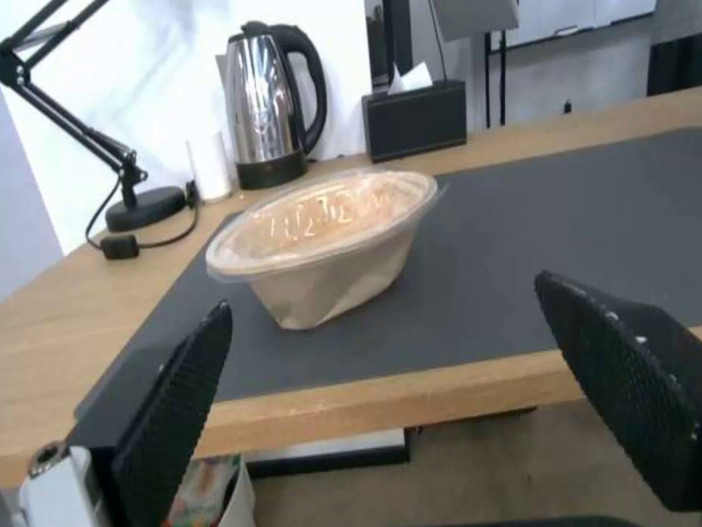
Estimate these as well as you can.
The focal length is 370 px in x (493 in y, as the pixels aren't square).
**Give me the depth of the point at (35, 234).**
34.9 inches

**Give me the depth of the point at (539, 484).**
44.1 inches

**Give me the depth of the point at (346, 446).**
50.1 inches

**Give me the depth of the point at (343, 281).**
11.5 inches

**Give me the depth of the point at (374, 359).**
10.7 inches

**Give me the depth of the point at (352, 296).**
12.3 inches

